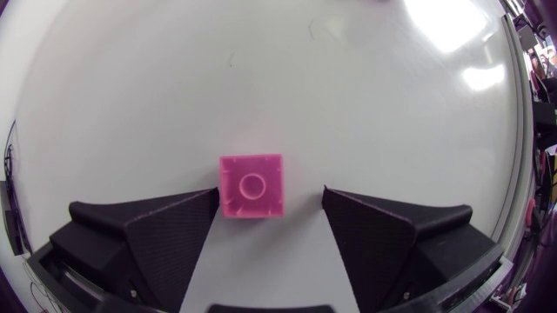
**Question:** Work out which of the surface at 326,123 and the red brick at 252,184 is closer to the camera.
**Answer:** The red brick at 252,184.

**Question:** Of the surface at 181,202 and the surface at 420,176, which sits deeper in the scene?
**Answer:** The surface at 420,176.

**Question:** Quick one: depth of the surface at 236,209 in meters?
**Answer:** Approximately 0.09 meters.

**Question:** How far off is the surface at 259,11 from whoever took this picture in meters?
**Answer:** Approximately 0.13 meters.

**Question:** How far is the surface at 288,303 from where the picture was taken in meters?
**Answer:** Approximately 0.11 meters.

